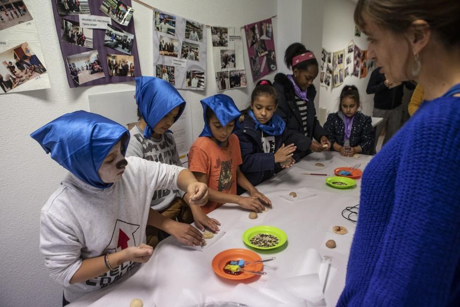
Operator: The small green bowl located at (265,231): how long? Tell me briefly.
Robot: Estimated 0.5 feet.
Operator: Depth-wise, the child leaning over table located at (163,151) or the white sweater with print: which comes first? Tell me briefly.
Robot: The white sweater with print is closest.
